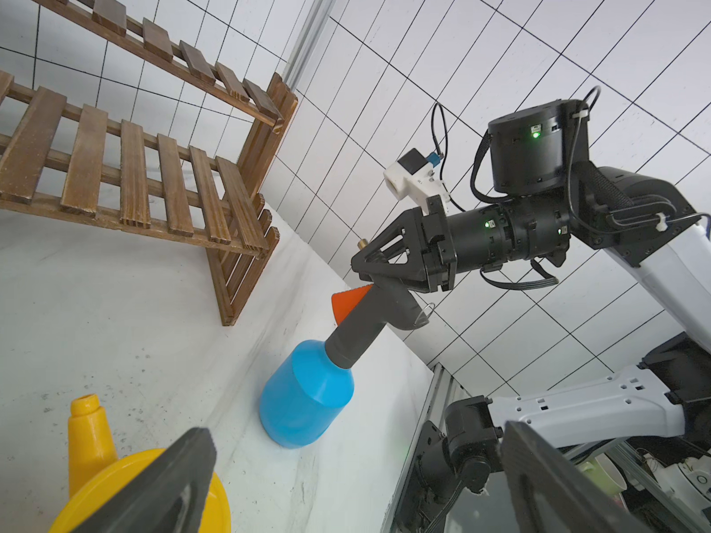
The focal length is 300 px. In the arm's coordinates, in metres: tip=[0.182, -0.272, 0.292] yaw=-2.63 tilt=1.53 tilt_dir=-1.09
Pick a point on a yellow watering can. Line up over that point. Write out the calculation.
Yellow watering can: at (101, 474)
Where the gripper would land: below the image
Error right in the image: about -0.067 m
Error up in the image: about 0.042 m
Image right, in the arm's axes = (cos(yaw), sin(yaw)) = (cos(-2.63), sin(-2.63)) = (-0.872, -0.490)
Image up, in the arm's axes = (-sin(yaw), cos(yaw)) = (0.490, -0.872)
Move = error right * image right + error up * image up = -0.067 * (-0.872, -0.490) + 0.042 * (0.490, -0.872) = (0.079, -0.004) m
New position = tip + move = (0.182, -0.272) + (0.079, -0.004) = (0.261, -0.276) m
Length of the move = sqrt(0.079^2 + (-0.004)^2) = 0.079 m
Lined up to begin with (within 0.02 m)? 0.079 >= 0.02, so no
